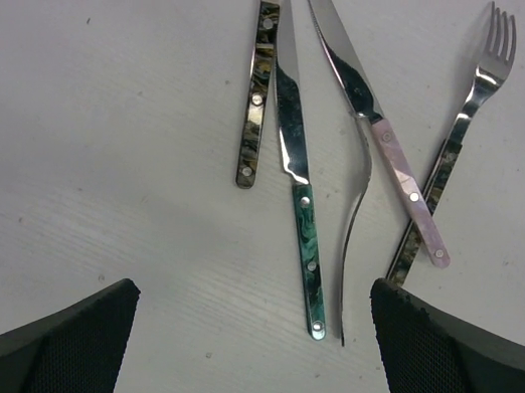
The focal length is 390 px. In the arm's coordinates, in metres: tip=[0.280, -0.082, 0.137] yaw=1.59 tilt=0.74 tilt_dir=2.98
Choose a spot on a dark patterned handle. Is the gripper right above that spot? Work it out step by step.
Dark patterned handle: pixel (302, 193)
Going straight down, the gripper lands at: (224, 257)
Gap right in the image ≈ 0.053 m
Gap up in the image ≈ 0.044 m
Image right, in the arm's axes = (cos(yaw), sin(yaw)) = (cos(1.59), sin(1.59)) = (-0.019, 1.000)
Image up, in the arm's axes = (-sin(yaw), cos(yaw)) = (-1.000, -0.019)
Move = gap right × image right + gap up × image up = 0.053 × (-0.019, 1.000) + 0.044 × (-1.000, -0.019) = (-0.045, 0.052) m
Target = tip + move = (0.280, -0.082) + (-0.045, 0.052) = (0.235, -0.030) m
Distance to move = √((-0.045)² + 0.052²) = 0.069 m
Lined up (within 0.02 m)? 0.069 ≥ 0.02, so no
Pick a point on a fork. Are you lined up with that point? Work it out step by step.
Fork: pixel (490, 75)
Going straight down, the gripper lands at: (224, 257)
Gap right in the image ≈ 0.179 m
Gap up in the image ≈ 0.126 m
Image right, in the arm's axes = (cos(yaw), sin(yaw)) = (cos(1.59), sin(1.59)) = (-0.019, 1.000)
Image up, in the arm's axes = (-sin(yaw), cos(yaw)) = (-1.000, -0.019)
Move = gap right × image right + gap up × image up = 0.179 × (-0.019, 1.000) + 0.126 × (-1.000, -0.019) = (-0.129, 0.177) m
Target = tip + move = (0.280, -0.082) + (-0.129, 0.177) = (0.151, 0.095) m
Distance to move = √((-0.129)² + 0.177²) = 0.219 m
Lined up (within 0.02 m)? 0.219 ≥ 0.02, so no
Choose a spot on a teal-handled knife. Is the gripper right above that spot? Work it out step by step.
Teal-handled knife: pixel (287, 67)
Going straight down, the gripper lands at: (224, 257)
Gap right in the image ≈ 0.040 m
Gap up in the image ≈ 0.126 m
Image right, in the arm's axes = (cos(yaw), sin(yaw)) = (cos(1.59), sin(1.59)) = (-0.019, 1.000)
Image up, in the arm's axes = (-sin(yaw), cos(yaw)) = (-1.000, -0.019)
Move = gap right × image right + gap up × image up = 0.040 × (-0.019, 1.000) + 0.126 × (-1.000, -0.019) = (-0.127, 0.038) m
Target = tip + move = (0.280, -0.082) + (-0.127, 0.038) = (0.153, -0.044) m
Distance to move = √((-0.127)² + 0.038²) = 0.133 m
Lined up (within 0.02 m)? 0.133 ≥ 0.02, so no
